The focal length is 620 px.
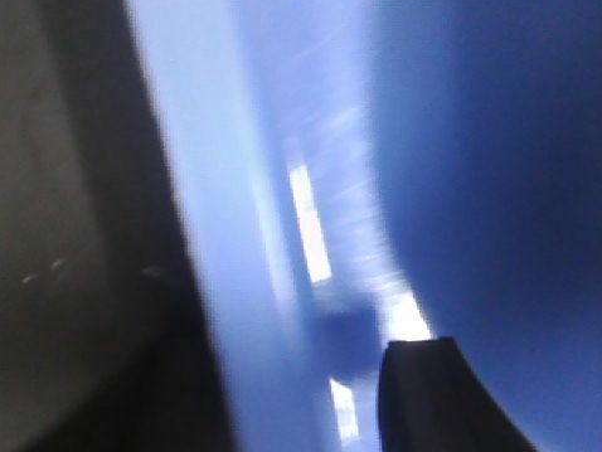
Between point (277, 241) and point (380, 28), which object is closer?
point (277, 241)

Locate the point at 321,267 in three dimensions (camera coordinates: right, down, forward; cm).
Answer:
(0.5, 0.9, 13.4)

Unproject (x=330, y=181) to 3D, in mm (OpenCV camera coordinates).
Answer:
(6, -9, 133)

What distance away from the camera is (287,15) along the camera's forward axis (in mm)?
125

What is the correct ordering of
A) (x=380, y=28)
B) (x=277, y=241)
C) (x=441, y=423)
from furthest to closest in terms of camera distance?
(x=380, y=28) → (x=277, y=241) → (x=441, y=423)

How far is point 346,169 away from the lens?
0.434ft

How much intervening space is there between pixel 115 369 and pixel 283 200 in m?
0.056

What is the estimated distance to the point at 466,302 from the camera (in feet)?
0.453

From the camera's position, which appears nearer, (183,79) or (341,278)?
(183,79)

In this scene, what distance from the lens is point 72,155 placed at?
0.402 feet

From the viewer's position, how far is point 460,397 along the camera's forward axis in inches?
3.47

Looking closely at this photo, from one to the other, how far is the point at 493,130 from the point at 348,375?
0.062 meters

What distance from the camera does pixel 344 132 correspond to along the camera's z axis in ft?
0.428

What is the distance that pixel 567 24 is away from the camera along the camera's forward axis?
128 mm

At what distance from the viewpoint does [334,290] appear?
0.136 metres

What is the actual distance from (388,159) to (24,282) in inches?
3.08

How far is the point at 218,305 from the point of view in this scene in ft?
0.352

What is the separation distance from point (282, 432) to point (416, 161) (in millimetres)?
62

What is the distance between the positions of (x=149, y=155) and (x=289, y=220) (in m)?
0.035

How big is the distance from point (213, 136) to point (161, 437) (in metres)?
0.046

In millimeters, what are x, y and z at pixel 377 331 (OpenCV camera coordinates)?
(17, 24, 138)

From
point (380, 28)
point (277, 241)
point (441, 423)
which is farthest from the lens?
point (380, 28)

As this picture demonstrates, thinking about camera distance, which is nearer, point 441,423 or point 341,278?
point 441,423
